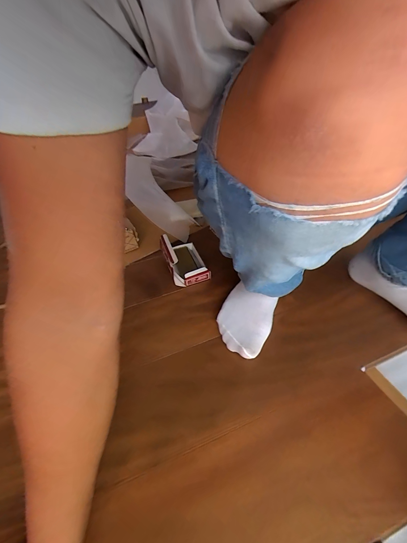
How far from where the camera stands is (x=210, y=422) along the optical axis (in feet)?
1.217

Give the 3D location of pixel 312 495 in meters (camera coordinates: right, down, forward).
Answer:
(0.129, 0.266, 0.303)

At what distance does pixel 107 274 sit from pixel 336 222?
17.5cm

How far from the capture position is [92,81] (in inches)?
6.07

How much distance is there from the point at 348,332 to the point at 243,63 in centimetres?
46.5

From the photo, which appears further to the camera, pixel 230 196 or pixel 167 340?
pixel 167 340

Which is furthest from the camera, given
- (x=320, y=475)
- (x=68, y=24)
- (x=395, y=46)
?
(x=320, y=475)

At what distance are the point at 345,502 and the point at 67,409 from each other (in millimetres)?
326

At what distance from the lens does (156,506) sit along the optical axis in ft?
0.989

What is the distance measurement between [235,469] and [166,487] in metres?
0.090

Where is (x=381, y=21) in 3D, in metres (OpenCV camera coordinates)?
(0.077, -0.108, 0.111)

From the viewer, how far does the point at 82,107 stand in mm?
154

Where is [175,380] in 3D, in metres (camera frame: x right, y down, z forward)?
(-0.047, 0.181, 0.425)

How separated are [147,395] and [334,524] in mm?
278

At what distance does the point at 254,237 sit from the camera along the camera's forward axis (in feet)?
0.624

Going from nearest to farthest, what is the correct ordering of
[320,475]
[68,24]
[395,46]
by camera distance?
[395,46] < [68,24] < [320,475]

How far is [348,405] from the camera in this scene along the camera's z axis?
37.3 cm

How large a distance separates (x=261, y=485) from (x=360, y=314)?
34.8cm

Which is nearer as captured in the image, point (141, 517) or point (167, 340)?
point (141, 517)

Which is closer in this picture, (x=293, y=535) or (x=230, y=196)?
(x=230, y=196)

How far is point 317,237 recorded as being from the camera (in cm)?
16.2

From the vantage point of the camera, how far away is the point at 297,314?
1.695ft

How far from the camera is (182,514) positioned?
295 millimetres
